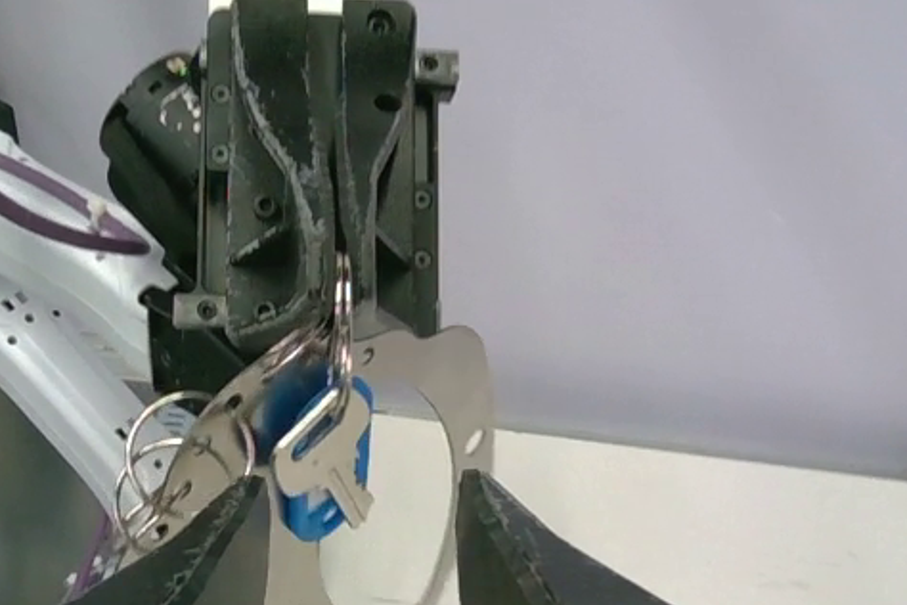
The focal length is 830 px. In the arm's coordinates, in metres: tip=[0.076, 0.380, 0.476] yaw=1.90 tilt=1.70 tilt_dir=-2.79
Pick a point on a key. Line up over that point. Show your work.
Key: pixel (297, 452)
Where the gripper would land: below the picture
Offset right in the picture ≈ -0.012 m
Offset up in the picture ≈ 0.024 m
Picture right, in the arm's axes = (cos(yaw), sin(yaw)) = (cos(1.90), sin(1.90)) = (-0.323, 0.946)
Picture up, in the arm's axes = (-sin(yaw), cos(yaw)) = (-0.946, -0.323)
Move = offset right × picture right + offset up × picture up = -0.012 × (-0.323, 0.946) + 0.024 × (-0.946, -0.323) = (-0.019, -0.019) m
Target = tip + move = (0.076, 0.380) + (-0.019, -0.019) = (0.057, 0.361) m
Length of the move = √((-0.019)² + (-0.019)²) = 0.027 m
Lined up to begin with (within 0.02 m)? 0.027 ≥ 0.02, so no
